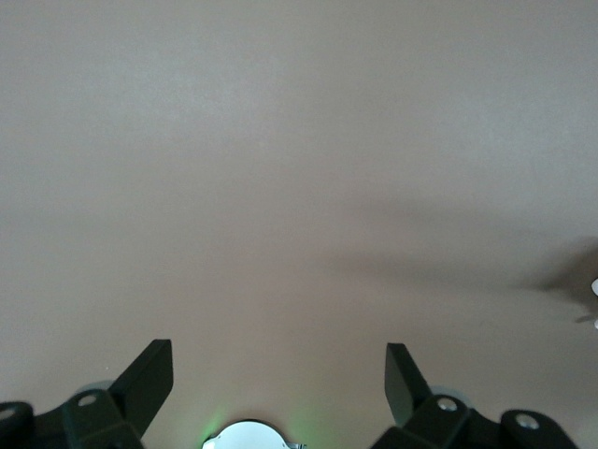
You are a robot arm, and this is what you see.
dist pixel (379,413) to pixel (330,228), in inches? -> 14.1 inches
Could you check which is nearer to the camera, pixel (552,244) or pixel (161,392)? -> Pixel (161,392)
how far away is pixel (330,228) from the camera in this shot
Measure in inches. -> 23.1 inches
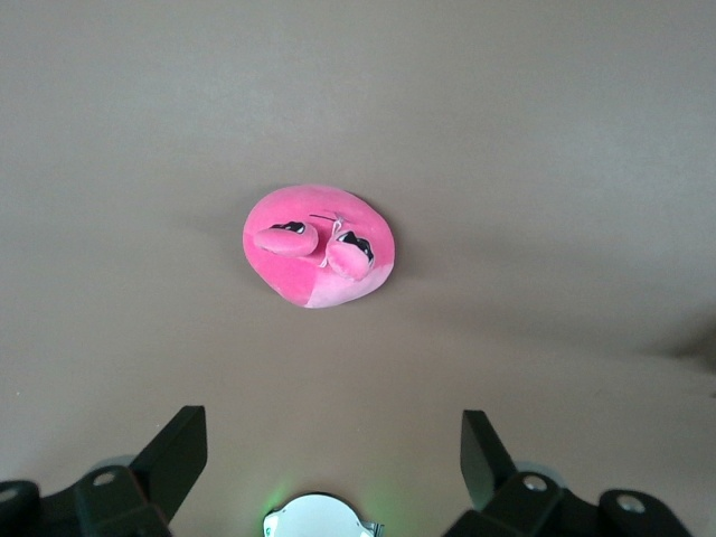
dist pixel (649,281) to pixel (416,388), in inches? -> 13.8 inches
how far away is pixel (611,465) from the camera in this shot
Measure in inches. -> 25.4 inches
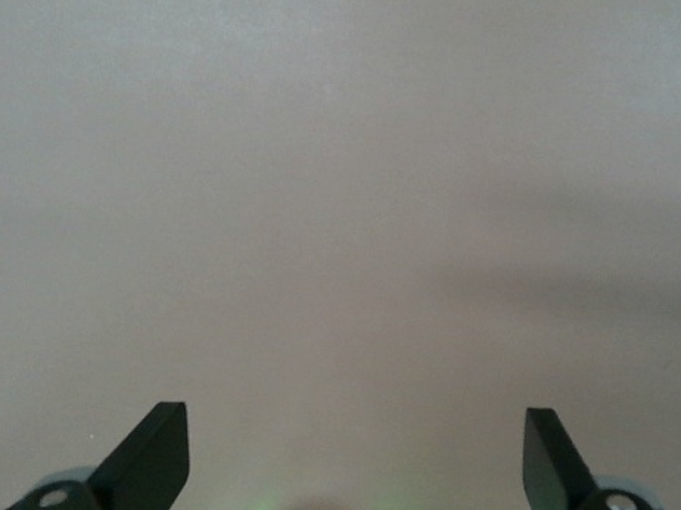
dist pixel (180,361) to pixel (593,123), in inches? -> 20.5 inches
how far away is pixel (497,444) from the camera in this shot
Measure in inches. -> 25.8 inches
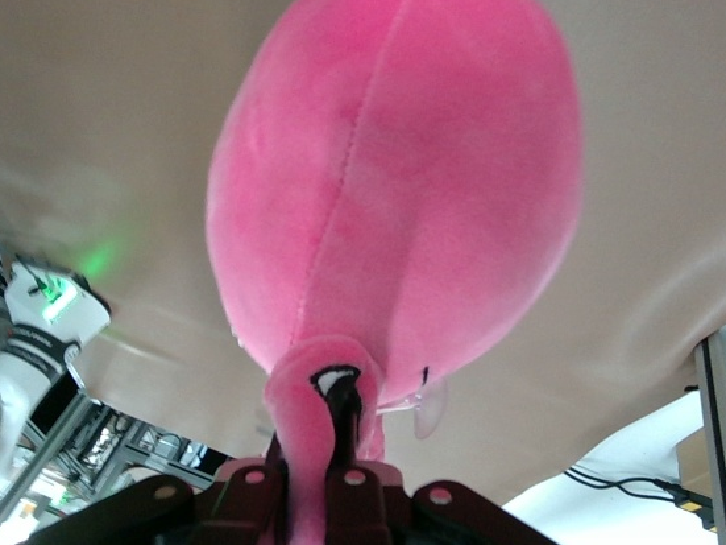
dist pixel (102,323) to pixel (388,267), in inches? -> 41.8 inches
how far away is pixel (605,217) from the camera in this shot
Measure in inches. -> 19.9 inches
